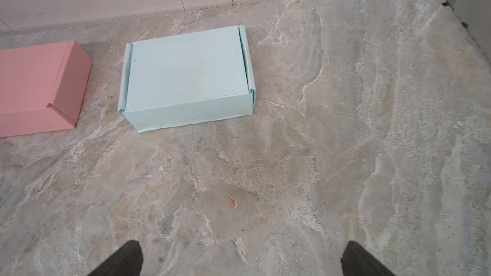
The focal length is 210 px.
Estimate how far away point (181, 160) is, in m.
0.252
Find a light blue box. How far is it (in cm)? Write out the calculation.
Location: (187, 76)
Edge pixels: (176, 35), (191, 124)
Size in pixels = sqrt((191 - 176)**2 + (124 - 35)**2) = 90 px
Physical size ~ 11.4 cm
Distance from the camera = focal length * physical size / size in pixels = 210 * 11.4 / 90 = 26.6 cm
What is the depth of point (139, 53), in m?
0.271
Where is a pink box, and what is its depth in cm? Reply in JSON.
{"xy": [16, 91], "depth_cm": 25.7}
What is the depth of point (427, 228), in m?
0.202
